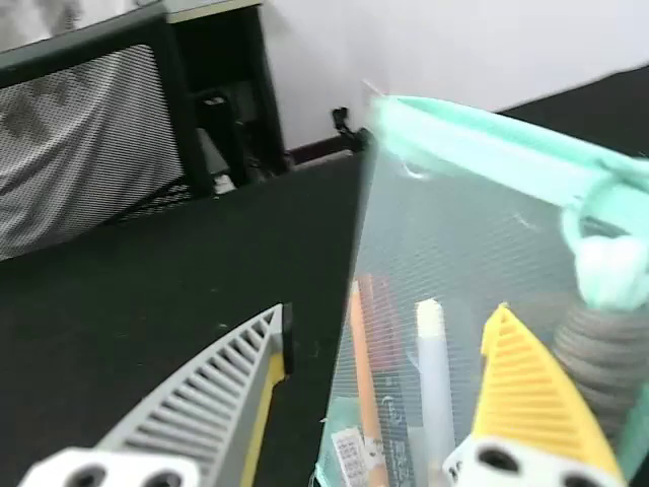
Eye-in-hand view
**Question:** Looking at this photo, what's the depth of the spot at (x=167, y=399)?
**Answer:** About 0.092 meters

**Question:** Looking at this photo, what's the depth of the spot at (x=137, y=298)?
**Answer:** About 0.427 meters

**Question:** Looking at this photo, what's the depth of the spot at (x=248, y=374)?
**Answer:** About 0.103 meters

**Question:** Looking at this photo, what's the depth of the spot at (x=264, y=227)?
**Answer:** About 0.478 meters

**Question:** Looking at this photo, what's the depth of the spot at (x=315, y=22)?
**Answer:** About 1.509 meters

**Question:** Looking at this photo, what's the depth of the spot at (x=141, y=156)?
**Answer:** About 0.638 meters

